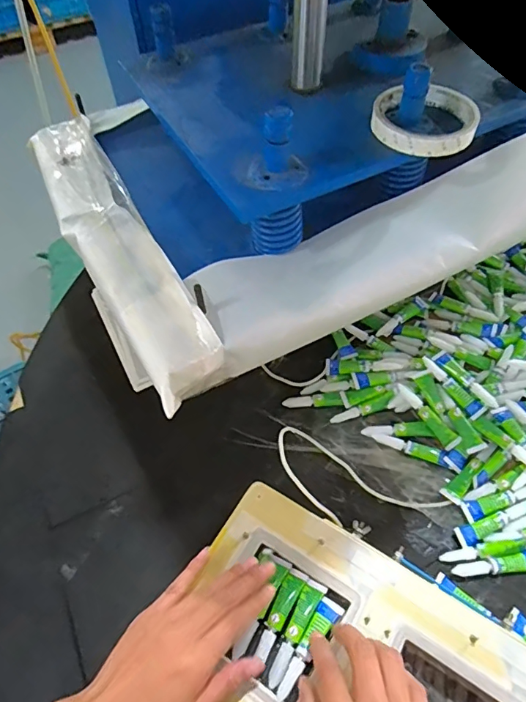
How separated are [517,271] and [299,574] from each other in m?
0.466

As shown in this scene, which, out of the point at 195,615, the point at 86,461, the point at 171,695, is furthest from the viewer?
the point at 86,461

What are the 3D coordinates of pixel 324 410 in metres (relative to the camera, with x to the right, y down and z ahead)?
(0.067, 0.066, 0.526)

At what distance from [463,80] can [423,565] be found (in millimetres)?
474

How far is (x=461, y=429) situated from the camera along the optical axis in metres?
0.492

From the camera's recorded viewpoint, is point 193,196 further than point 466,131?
Yes

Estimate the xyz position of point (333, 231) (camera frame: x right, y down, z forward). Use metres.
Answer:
(0.065, -0.109, 0.440)

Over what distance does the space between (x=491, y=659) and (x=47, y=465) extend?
1.447 feet

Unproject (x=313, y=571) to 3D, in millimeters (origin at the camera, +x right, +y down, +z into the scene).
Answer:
(43, 188, 409)

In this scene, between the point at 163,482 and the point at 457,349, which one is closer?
the point at 163,482

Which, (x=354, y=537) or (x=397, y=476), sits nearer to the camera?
(x=354, y=537)

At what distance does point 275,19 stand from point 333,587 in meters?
0.578

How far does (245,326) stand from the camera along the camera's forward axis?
1.304ft

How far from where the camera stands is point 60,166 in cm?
52.7

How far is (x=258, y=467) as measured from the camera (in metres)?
0.495

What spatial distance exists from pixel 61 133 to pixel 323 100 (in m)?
0.315

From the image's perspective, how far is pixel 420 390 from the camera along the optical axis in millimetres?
520

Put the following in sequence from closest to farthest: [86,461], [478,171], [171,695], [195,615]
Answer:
[171,695]
[195,615]
[478,171]
[86,461]

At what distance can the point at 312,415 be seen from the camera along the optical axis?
1.721 ft

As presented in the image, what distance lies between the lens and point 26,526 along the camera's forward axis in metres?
0.465

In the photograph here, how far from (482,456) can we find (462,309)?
185mm

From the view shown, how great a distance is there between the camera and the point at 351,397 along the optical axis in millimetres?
528

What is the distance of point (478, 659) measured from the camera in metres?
0.371
